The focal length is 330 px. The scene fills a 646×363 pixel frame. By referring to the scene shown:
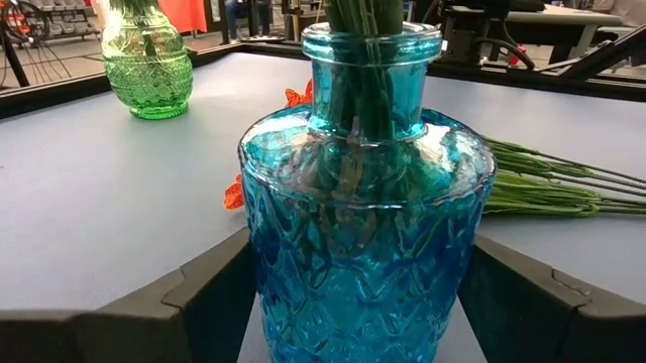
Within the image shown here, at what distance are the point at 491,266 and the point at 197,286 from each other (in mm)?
70

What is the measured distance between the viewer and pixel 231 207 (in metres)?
0.190

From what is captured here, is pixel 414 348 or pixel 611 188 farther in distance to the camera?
pixel 611 188

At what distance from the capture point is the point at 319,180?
72 mm

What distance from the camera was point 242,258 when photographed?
0.288 feet

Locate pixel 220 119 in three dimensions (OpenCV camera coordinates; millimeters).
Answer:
(-102, -63, 315)

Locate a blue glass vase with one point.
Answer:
[364,232]

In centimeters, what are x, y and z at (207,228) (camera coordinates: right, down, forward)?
(-6.5, 2.4, 18.0)

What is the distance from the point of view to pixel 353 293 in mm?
80

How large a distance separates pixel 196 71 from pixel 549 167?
1.470 feet

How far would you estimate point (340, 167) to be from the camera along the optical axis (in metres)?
0.074

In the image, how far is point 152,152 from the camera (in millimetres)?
255

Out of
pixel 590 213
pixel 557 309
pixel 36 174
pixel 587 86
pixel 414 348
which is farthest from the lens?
pixel 587 86

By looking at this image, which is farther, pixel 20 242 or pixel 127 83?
pixel 127 83

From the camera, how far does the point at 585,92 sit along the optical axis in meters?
0.410

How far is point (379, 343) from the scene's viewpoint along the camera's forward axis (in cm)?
8.9

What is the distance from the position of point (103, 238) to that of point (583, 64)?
530 mm

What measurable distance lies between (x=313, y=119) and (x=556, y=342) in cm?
7.1
